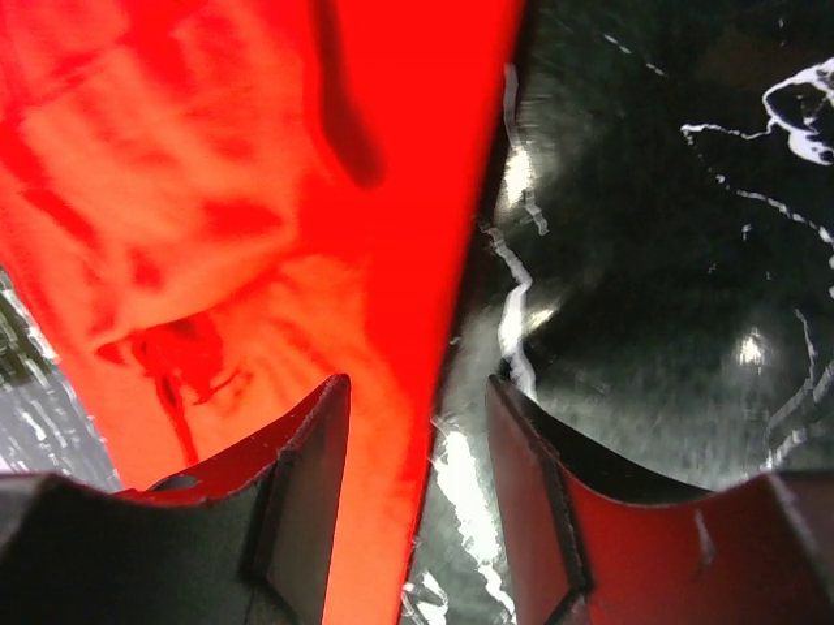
Query: Straight-line distance, gripper fingertips to the red cloth at column 241, row 179? No need to be exact.
Result: 0.08 m
